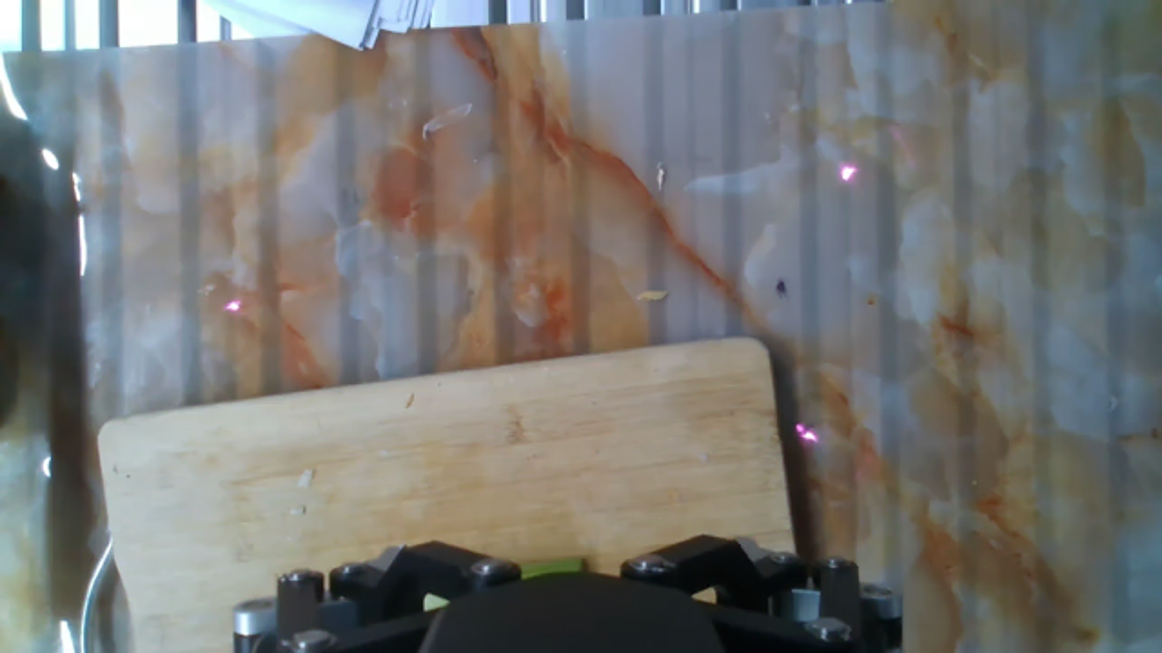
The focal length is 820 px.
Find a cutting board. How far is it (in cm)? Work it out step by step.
Pixel: (587, 456)
Opposite edges: (115, 542), (777, 447)
Size in pixels = √((777 − 115)² + (542 − 447)²) = 669 px
Actual size ≈ 32.4 cm
Depth = focal length × actual size / size in pixels = 820 × 32.4 / 669 = 39.7 cm
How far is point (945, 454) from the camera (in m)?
0.423
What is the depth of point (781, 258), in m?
0.422
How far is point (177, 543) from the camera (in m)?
0.398
